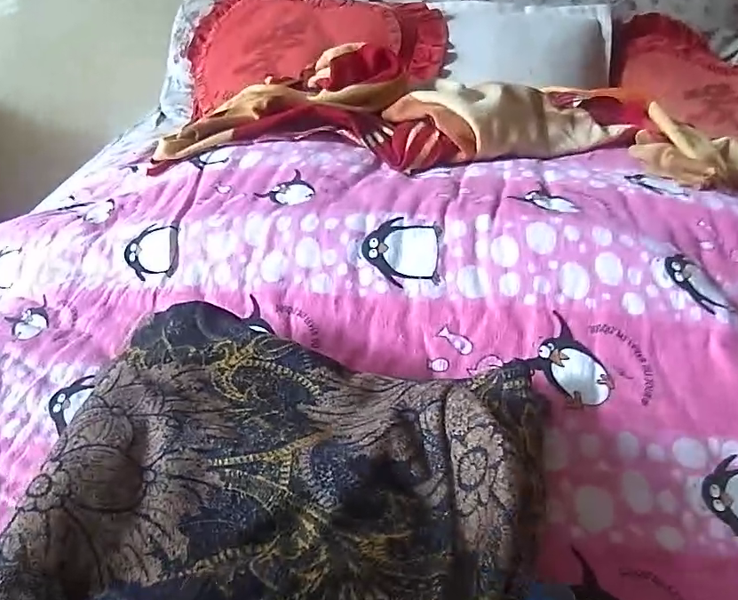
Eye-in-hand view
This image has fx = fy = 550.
Input: What's the range from the camera to pixel (636, 533)?
(A) 10 cm
(B) 44 cm
(C) 20 cm
Output: (C)
Input: distance from camera to pixel (619, 333)?
(A) 29 cm
(B) 45 cm
Output: (A)
Input: What's the distance from my viewpoint to pixel (714, 388)?
(A) 48 cm
(B) 25 cm
Output: (B)
